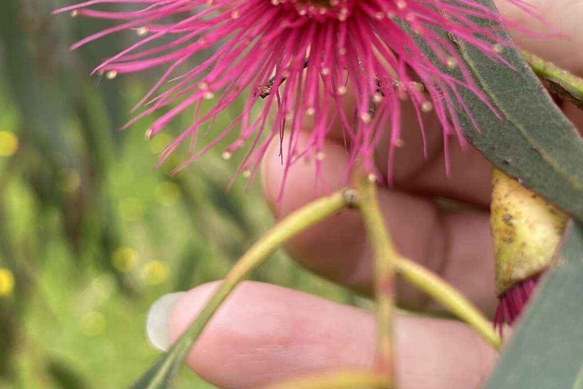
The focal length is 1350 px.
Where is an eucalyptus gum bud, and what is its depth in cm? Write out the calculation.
Location: (521, 231)
Edge pixels: (517, 181), (524, 279)
Size in pixels = sqrt((524 - 517)^2 + (279 - 181)^2) = 98 px
Real size: about 1.1 cm
Distance = focal length * real size / size in pixels = 1350 * 1.1 / 98 = 15.2 cm
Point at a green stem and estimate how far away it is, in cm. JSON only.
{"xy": [387, 361], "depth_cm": 12.3}
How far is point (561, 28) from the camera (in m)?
0.205
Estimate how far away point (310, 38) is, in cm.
16.4
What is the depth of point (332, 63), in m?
0.162
